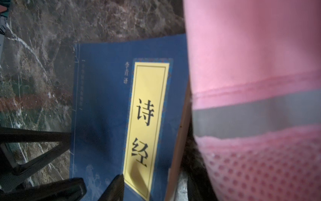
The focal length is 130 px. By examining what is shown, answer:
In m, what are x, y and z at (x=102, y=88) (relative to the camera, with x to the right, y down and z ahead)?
(-0.053, -0.010, 0.114)

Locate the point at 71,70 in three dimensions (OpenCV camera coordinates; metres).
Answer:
(-0.109, -0.033, 0.152)

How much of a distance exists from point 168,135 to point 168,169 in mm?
21

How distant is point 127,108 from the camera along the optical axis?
0.320ft

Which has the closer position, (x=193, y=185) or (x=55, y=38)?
(x=193, y=185)

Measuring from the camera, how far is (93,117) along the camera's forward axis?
0.396 feet

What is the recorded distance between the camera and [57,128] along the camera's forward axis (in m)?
0.17

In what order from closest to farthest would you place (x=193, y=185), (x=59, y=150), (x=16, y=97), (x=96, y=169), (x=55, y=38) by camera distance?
(x=193, y=185) → (x=96, y=169) → (x=59, y=150) → (x=55, y=38) → (x=16, y=97)

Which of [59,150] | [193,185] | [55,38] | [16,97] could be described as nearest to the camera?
[193,185]

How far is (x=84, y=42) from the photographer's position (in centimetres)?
14.0

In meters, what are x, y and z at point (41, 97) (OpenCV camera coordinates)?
(-0.181, -0.003, 0.185)

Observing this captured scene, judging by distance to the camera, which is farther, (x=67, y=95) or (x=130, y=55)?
(x=67, y=95)

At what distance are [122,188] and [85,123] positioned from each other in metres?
0.08

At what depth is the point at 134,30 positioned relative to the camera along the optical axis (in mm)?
113

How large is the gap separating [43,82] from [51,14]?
0.09m

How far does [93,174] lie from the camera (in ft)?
0.40

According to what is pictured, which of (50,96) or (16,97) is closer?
(50,96)

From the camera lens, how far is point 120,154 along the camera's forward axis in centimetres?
10.2

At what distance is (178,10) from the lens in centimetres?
9.7

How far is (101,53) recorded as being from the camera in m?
0.12

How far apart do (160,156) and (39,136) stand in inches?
5.29

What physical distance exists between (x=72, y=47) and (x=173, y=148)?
0.16 m

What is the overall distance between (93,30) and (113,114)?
0.291ft
